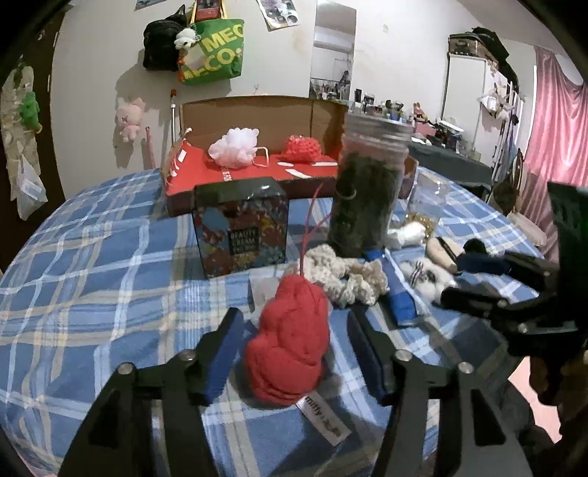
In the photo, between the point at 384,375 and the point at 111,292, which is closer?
the point at 384,375

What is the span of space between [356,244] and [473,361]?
14.4cm

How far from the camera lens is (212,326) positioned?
138mm

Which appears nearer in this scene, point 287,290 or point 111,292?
point 287,290

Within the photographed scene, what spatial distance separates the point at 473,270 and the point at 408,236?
0.080m

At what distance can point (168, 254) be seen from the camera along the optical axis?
189mm

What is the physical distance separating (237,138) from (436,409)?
0.446 metres

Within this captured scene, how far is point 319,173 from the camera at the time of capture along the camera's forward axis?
15.35 inches

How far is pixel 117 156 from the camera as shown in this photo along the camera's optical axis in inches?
38.07

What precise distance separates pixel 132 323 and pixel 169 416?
4.60 inches

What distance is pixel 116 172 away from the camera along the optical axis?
1.021 metres

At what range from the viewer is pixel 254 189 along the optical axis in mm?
157

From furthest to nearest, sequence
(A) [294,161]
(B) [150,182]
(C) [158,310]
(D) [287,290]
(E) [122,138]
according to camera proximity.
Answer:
(E) [122,138] > (A) [294,161] > (B) [150,182] > (C) [158,310] > (D) [287,290]

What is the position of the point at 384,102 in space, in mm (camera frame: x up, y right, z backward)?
(1113, 658, -1270)

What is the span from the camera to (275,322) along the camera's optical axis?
10.5 cm

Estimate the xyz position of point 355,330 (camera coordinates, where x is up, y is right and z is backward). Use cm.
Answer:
(-3.5, 2.9, -9.9)

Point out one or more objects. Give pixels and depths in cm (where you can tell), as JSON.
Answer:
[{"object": "red knitted soft toy", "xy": [288, 339], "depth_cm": 9.9}, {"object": "red knitted ball", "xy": [302, 148], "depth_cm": 41.2}, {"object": "beige scrunchie", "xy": [346, 275]}, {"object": "patterned black box", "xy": [240, 228], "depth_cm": 15.5}, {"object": "white bath pouf", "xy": [235, 146], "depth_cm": 35.2}]

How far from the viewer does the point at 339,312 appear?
15.6 centimetres
